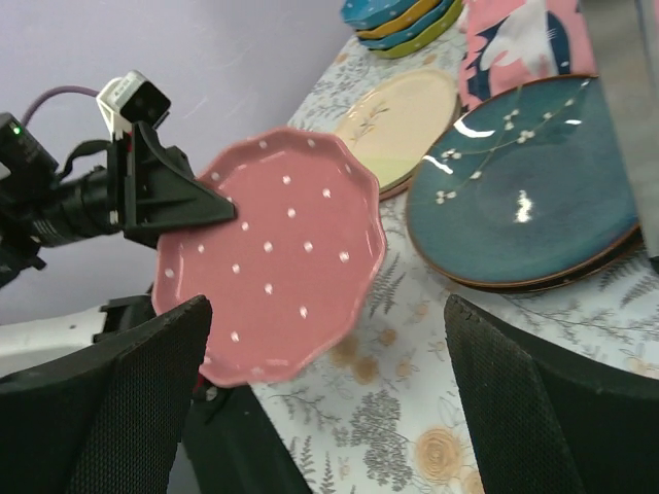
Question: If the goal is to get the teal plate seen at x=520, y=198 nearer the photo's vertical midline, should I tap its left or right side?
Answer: right

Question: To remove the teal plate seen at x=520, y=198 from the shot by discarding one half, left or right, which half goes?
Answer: right

